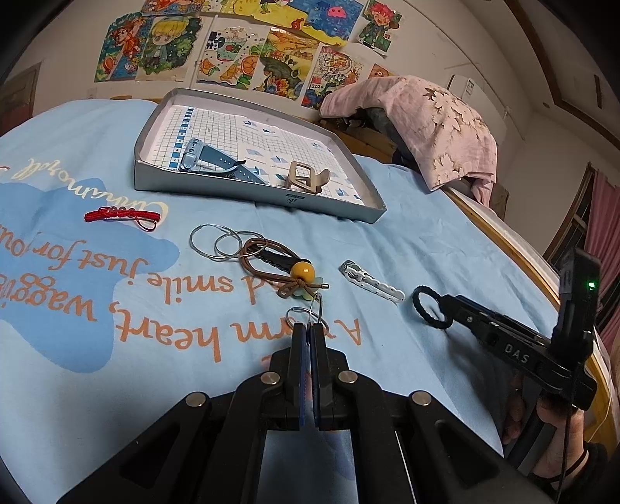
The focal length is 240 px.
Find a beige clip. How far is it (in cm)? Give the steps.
Location: (303, 178)
Edge pixels: (288, 173), (327, 183)
Span in the image = sqrt((327 - 288)**2 + (183 - 173)**2) = 40 px
True span ~ 5.1 cm
Depth = focal length * true span / span in the image = 240 * 5.1 / 40 = 30.6 cm
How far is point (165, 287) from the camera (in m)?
0.136
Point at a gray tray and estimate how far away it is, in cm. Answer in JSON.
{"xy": [217, 190], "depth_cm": 22.6}
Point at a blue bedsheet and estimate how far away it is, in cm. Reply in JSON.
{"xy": [445, 240], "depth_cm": 33.4}
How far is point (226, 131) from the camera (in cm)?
30.8
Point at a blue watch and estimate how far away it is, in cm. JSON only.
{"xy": [217, 161], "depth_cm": 23.9}
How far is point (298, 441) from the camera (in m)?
0.087
